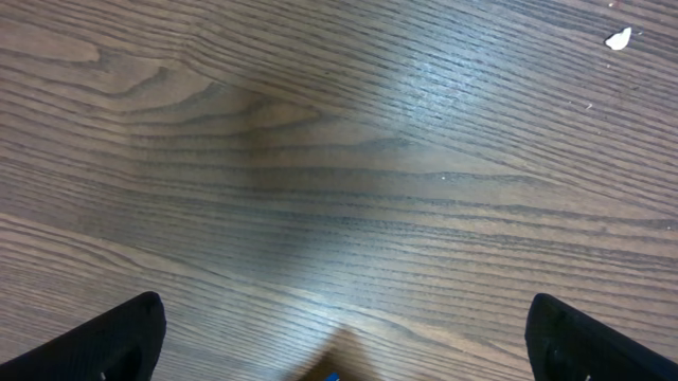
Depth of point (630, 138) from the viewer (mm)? 200 mm.
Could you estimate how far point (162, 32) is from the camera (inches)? 7.5 in.
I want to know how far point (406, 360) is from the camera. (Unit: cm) 25.3 cm.
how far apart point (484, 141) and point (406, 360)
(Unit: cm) 16.6 cm.
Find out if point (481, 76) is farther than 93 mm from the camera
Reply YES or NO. YES.
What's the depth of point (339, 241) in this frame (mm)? 226 mm.
